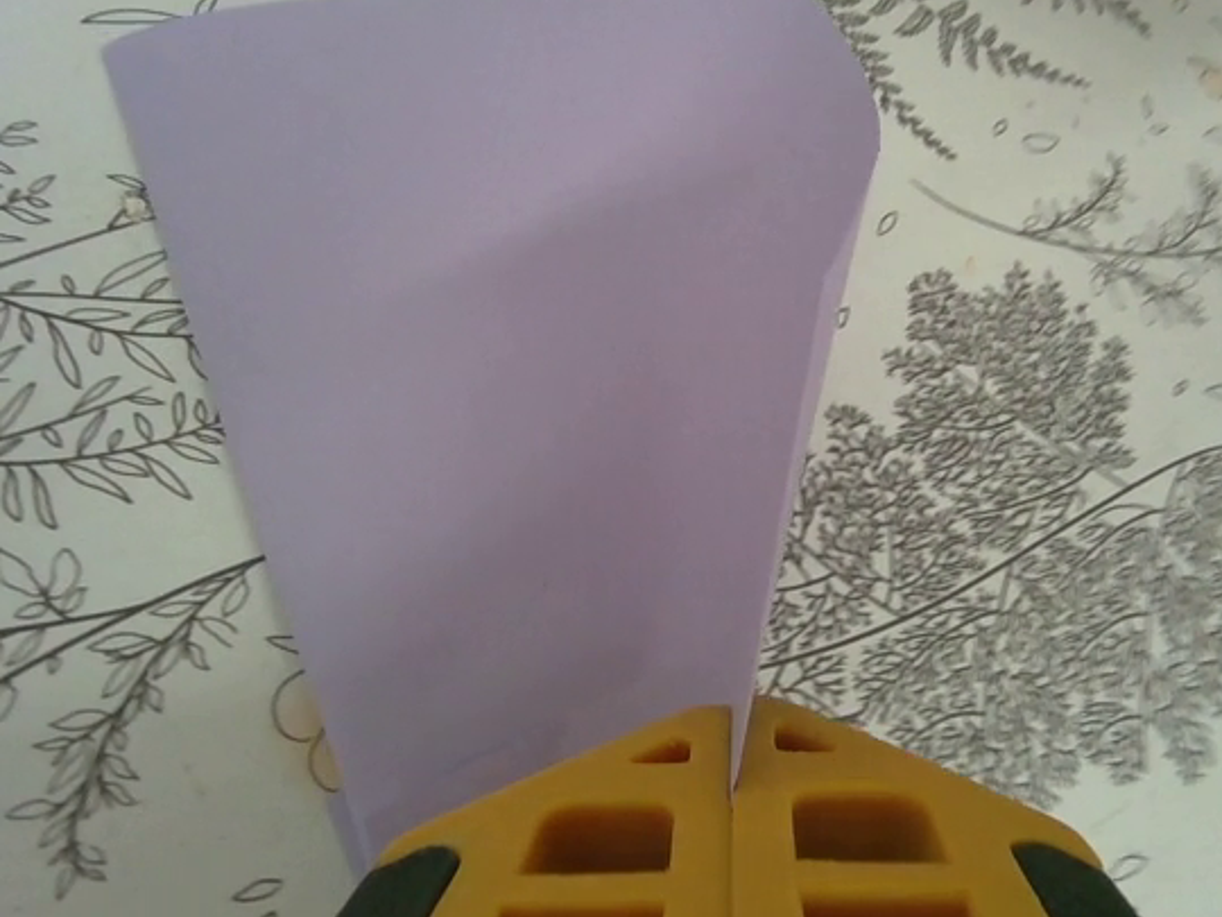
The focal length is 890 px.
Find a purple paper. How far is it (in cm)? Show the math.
Pixel: (510, 238)
Edges: (232, 451), (845, 265)
Apparent span = √((845 − 232)² + (451 − 265)²) = 641 px
Actual span ≈ 9.4 cm
Depth = focal length × actual span / apparent span = 890 × 9.4 / 641 = 13.1 cm
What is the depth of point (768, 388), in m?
0.135
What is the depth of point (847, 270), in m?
0.147
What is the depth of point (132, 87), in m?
0.116
